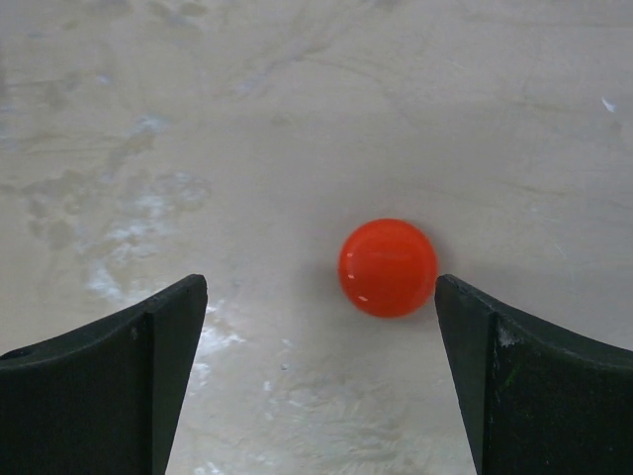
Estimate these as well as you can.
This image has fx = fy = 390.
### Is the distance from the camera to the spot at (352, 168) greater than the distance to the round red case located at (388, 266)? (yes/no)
yes

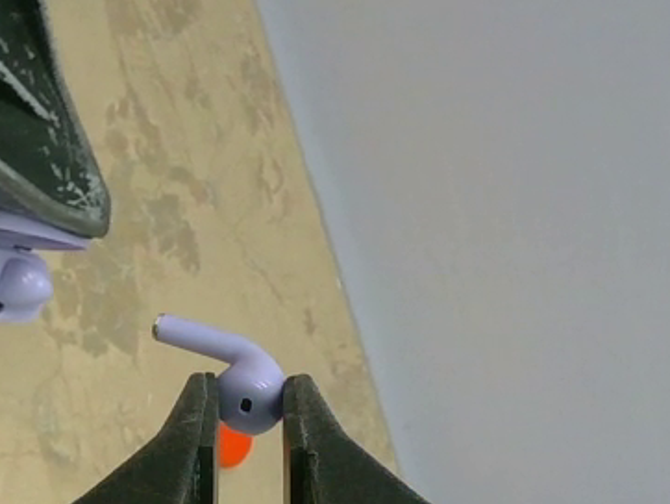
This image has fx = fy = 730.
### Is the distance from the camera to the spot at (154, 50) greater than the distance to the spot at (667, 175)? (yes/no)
no

